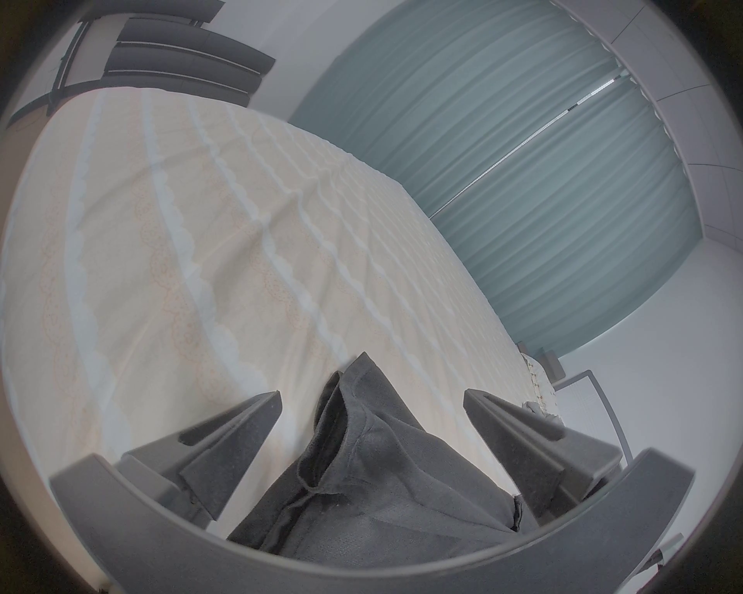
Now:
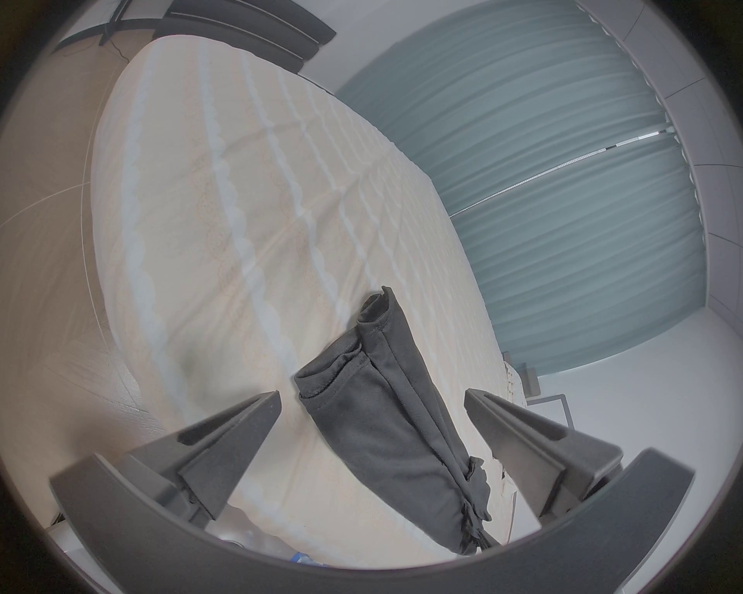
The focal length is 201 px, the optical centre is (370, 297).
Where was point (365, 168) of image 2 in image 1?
[311, 183]
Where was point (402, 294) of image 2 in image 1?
[387, 342]
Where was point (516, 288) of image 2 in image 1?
[515, 274]
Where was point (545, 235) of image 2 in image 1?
[532, 213]
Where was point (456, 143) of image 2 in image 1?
[419, 141]
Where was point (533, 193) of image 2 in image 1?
[509, 173]
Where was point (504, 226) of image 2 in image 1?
[489, 214]
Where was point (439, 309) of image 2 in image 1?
[443, 335]
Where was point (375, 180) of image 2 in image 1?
[327, 194]
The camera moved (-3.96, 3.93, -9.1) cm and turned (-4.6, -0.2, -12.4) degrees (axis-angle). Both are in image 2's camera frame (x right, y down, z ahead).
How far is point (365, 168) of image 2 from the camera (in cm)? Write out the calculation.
Match in image 1: (311, 183)
Lens distortion: too large to triangulate
Depth ≈ 36.1 cm
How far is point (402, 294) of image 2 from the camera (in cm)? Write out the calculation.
Match in image 1: (387, 342)
Lens distortion: small
With the camera's turn undone = (387, 342) rotated by (4.6, 0.2, 12.4) degrees = (379, 328)
Parallax in y = 328 - 294 = 34 px
Pixels from centre = 328 - 297 = 31 px
Depth = (focal length · move down - pixels from centre · move ahead) / parallax = (201 · 3.93 - 31 · (-9.1)) / 34 = (789.93 - (-282.1)) / 34 = 1072.03 / 34 = 31.5 cm
